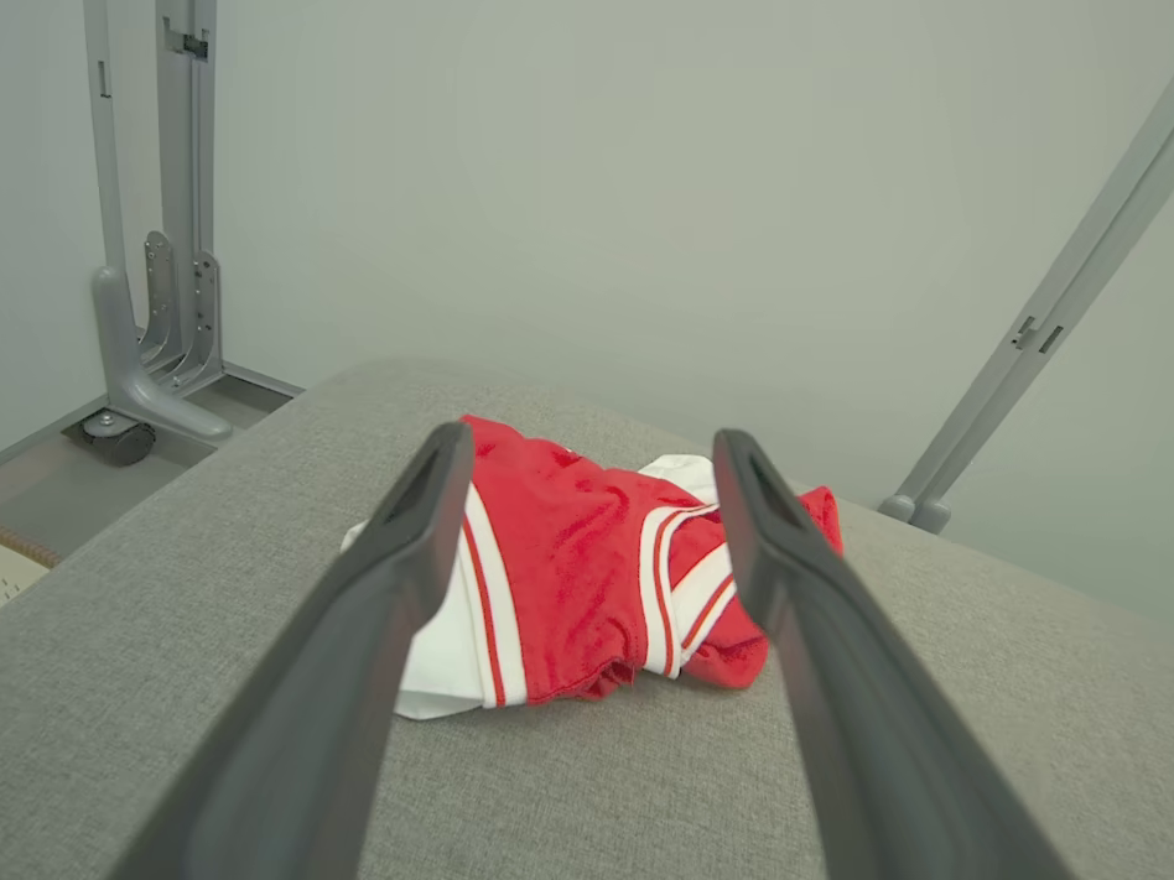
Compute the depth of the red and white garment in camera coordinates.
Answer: 26.1 cm.
